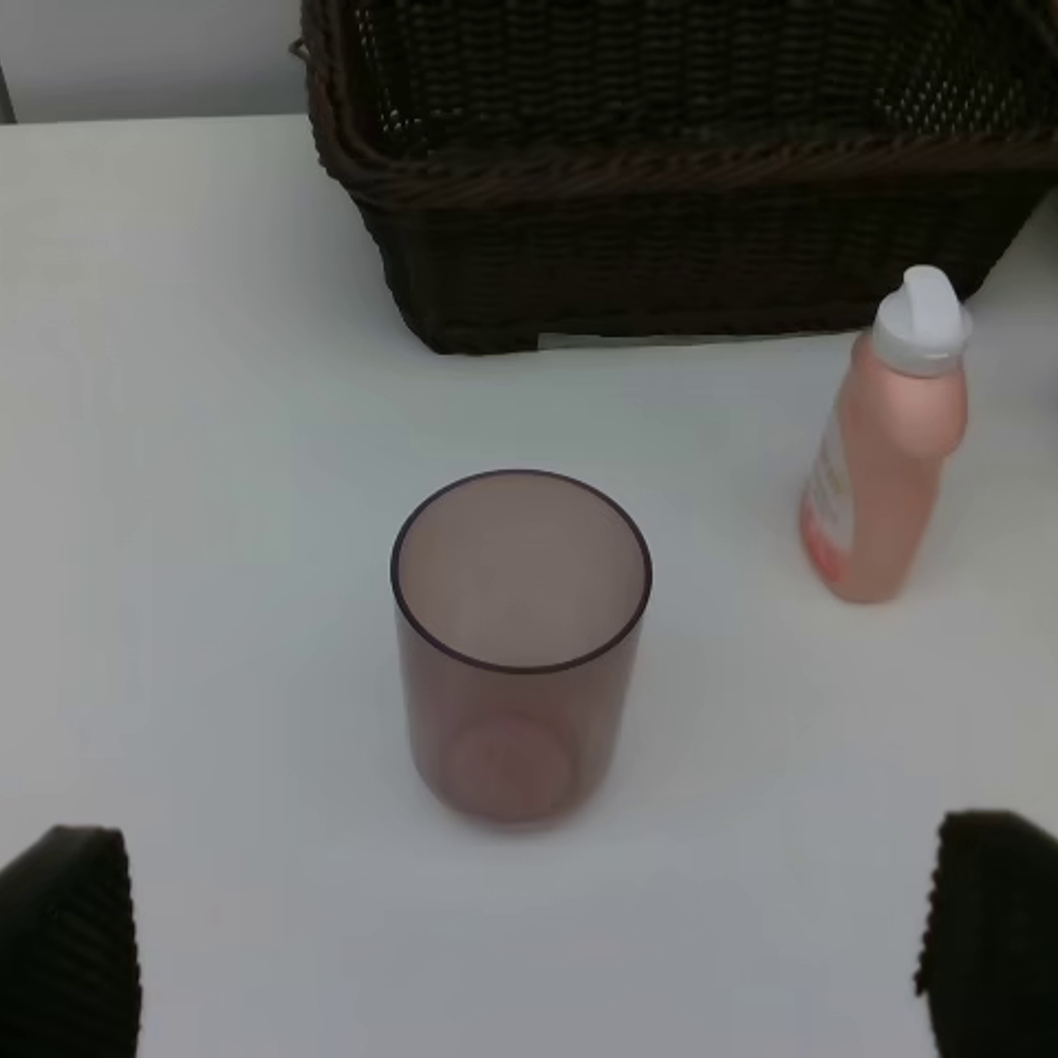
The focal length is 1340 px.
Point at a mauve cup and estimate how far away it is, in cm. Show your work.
Position in the image: (521, 571)
Opposite edges: (466, 813), (544, 471)
Span in the image = √((544 - 466)² + (813 - 471)²) = 351 px
True span ≈ 10.6 cm
Distance from the camera = focal length × true span / span in the image = 1340 × 10.6 / 351 = 40.5 cm
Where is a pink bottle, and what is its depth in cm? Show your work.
Position in the image: (900, 417)
Opposite edges: (833, 415), (948, 454)
Span in the image = √((948 - 833)² + (454 - 415)²) = 121 px
True span ≈ 4.0 cm
Distance from the camera = focal length × true span / span in the image = 1340 × 4.0 / 121 = 44.3 cm
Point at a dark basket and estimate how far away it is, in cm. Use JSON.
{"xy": [560, 166], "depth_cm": 46.8}
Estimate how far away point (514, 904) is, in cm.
39.7
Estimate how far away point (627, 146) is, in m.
0.647
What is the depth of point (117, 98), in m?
0.675
